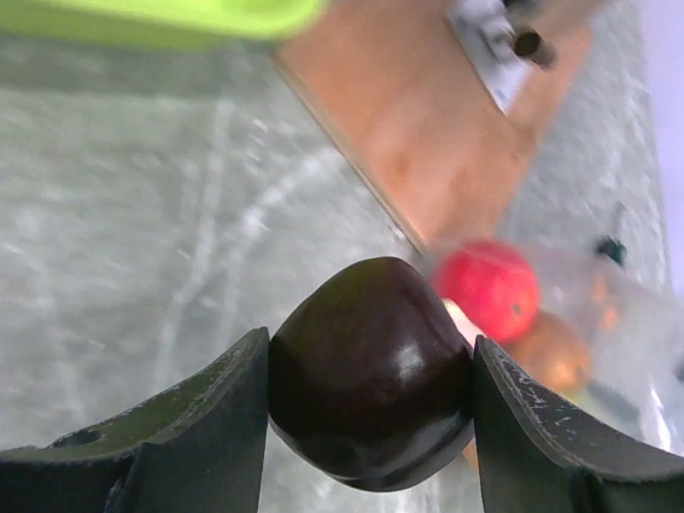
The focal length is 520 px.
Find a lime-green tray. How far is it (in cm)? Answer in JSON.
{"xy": [115, 18], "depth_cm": 20.2}
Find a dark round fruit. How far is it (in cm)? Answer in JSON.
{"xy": [370, 362], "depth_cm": 12.5}
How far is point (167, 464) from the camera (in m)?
0.071
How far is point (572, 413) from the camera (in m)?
0.090
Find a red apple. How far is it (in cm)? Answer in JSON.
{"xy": [485, 278], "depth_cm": 35.0}
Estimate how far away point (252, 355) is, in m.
0.119
